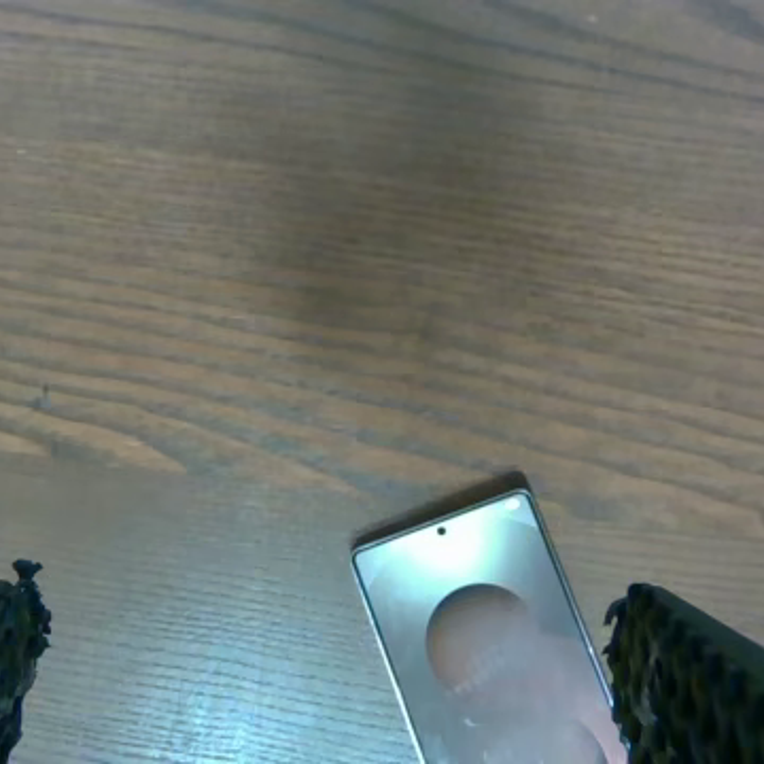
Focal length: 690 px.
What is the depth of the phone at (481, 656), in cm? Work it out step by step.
Physical span ≈ 7.7 cm
Edges: (394, 687), (580, 621)
Apparent span = √((580 - 394)² + (687 - 621)²) = 197 px
Depth = focal length · physical span / apparent span = 690 · 7.7 / 197 = 27.0 cm
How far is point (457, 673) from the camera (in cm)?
27.0
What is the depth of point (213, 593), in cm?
28.5
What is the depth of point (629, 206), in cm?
30.4
